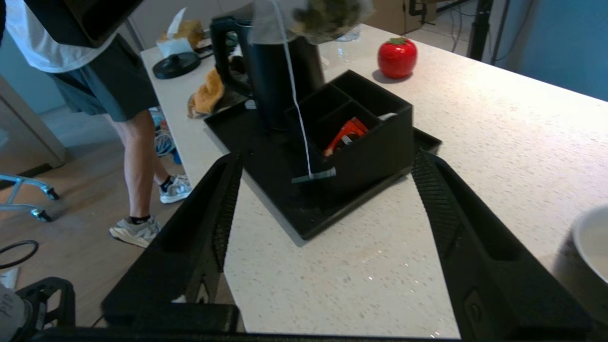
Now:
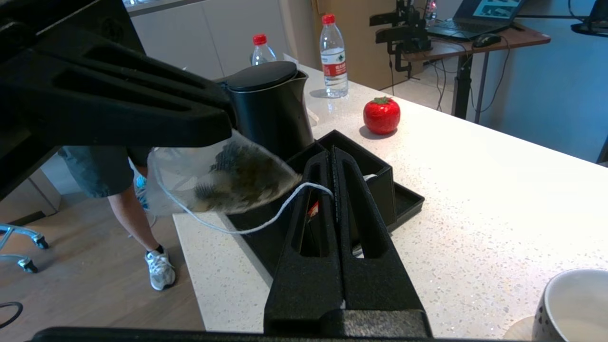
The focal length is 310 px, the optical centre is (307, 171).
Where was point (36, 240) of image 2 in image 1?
[46, 191]
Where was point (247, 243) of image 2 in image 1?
[258, 185]
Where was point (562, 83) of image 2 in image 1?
[589, 28]
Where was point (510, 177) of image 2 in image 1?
[532, 122]
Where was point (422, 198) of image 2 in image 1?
[438, 142]
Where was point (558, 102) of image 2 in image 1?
[582, 50]
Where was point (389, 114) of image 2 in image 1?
[406, 56]
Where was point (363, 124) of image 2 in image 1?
[376, 68]
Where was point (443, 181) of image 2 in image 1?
[461, 126]
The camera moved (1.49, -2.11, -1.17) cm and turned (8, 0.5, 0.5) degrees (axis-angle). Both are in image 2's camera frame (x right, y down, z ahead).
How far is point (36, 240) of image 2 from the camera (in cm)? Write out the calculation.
Match in image 1: (46, 191)
Lens distortion: small
With the camera's turn undone = (46, 191) rotated by (-8, -0.5, -0.5) degrees = (37, 238)
Disparity in y = 238 − 240 = -2 px, too small to triangulate
Depth by eye ≈ 189.9 cm
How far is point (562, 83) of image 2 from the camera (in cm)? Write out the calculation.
Match in image 1: (589, 28)
Lens distortion: small
With the camera's turn undone = (589, 28) rotated by (-8, -0.5, -0.5) degrees = (569, 76)
Disparity in x = 569 − 562 = 7 px, too small to triangulate
Depth by eye ≈ 122.3 cm
